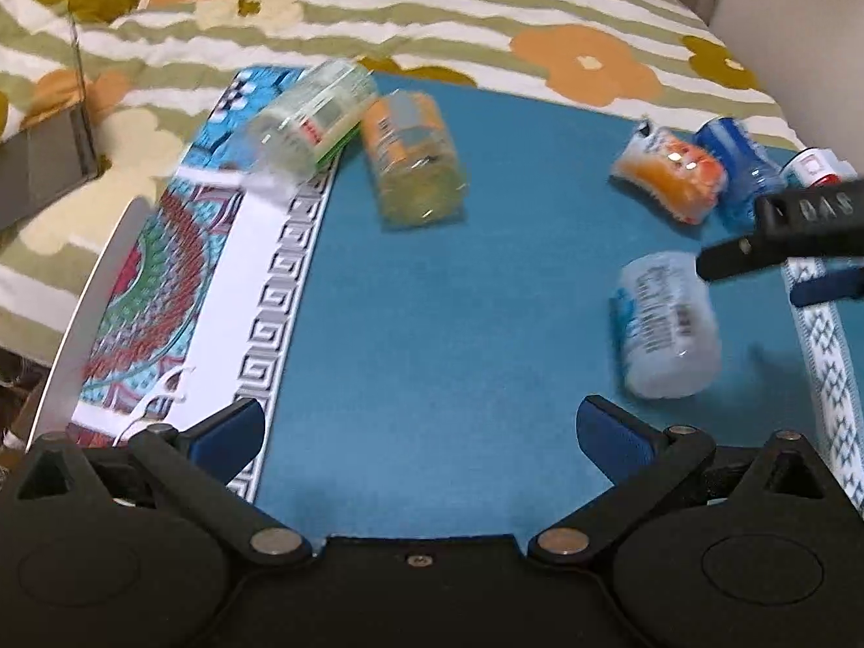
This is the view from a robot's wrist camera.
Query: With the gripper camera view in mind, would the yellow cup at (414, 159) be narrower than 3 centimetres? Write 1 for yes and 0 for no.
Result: 0
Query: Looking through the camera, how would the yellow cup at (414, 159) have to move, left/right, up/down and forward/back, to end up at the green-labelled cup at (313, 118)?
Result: 6.8 centimetres to the left, then 3.5 centimetres up, then 1.7 centimetres forward
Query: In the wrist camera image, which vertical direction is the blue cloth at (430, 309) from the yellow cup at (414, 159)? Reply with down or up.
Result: Down
